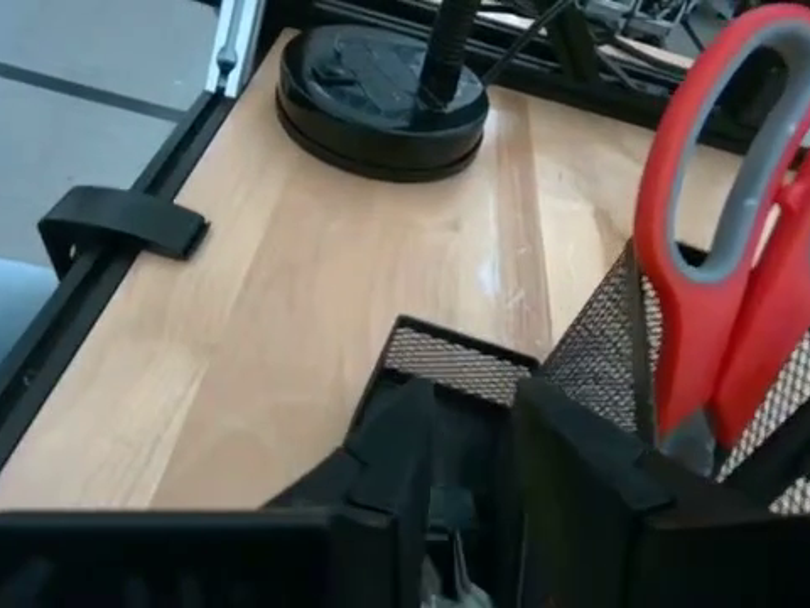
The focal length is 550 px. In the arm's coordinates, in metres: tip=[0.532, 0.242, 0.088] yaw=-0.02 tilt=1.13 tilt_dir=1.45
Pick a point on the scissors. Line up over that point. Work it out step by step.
Scissors: pixel (753, 222)
Spot straight below the gripper: (395, 555)
Error right in the picture ≈ 0.059 m
Error up in the picture ≈ 0.035 m
Picture right, in the arm's axes = (cos(yaw), sin(yaw)) = (cos(-0.02), sin(-0.02)) = (1.000, -0.020)
Picture up, in the arm's axes = (-sin(yaw), cos(yaw)) = (0.020, 1.000)
Move = error right × picture right + error up × picture up = 0.059 × (1.000, -0.020) + 0.035 × (0.020, 1.000) = (0.060, 0.034) m
Goal = tip + move = (0.532, 0.242) + (0.060, 0.034) = (0.592, 0.276) m
Distance to move = √(0.060² + 0.034²) = 0.069 m
Lined up to begin with (within 0.02 m)? 0.069 ≥ 0.02, so no
